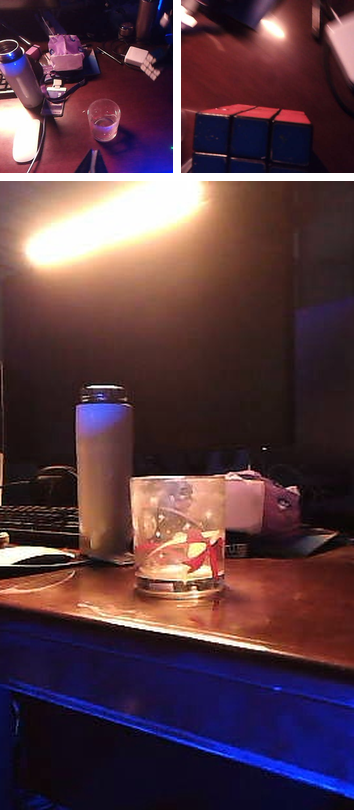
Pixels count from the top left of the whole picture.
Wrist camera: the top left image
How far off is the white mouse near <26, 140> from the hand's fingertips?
Looks like 39.2 cm.

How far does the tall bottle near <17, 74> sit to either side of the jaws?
For the tall bottle near <17, 74>: 21.1 cm to the left.

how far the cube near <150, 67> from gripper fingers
roughly 38.8 cm

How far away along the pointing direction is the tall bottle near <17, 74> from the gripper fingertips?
28.5 cm forward.

